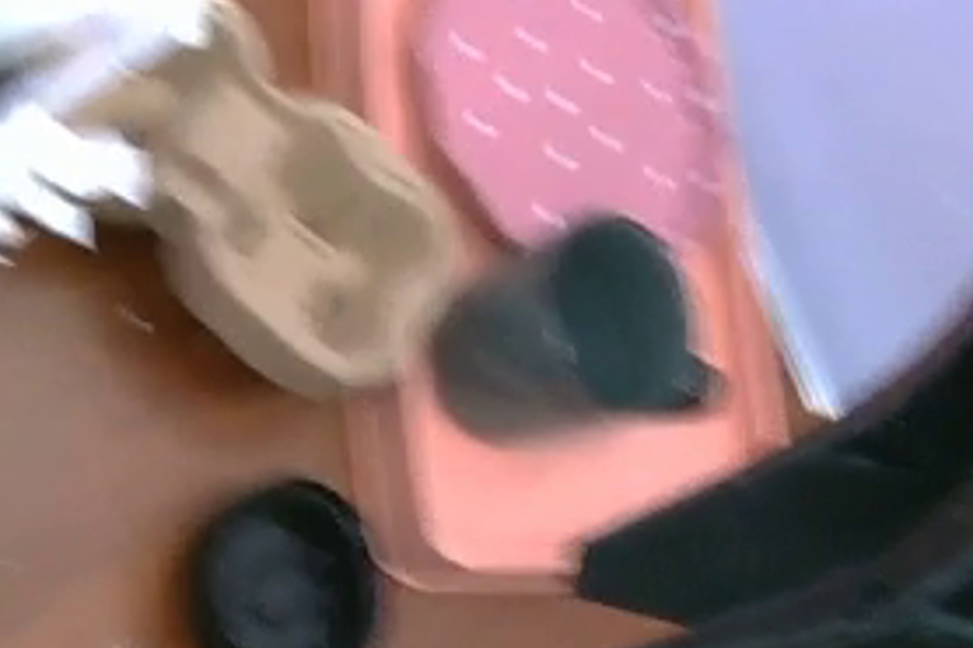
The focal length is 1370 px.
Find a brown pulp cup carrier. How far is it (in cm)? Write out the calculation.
Position in the image: (274, 222)
Opposite edges: (185, 303), (357, 119)
Size in pixels = sqrt((357 - 185)^2 + (303 - 119)^2) = 252 px
Real size: about 10.7 cm
Depth = focal length * real size / size in pixels = 1370 * 10.7 / 252 = 58.2 cm
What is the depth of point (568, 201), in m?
0.681
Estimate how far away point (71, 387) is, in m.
0.562
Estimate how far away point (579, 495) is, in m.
0.667
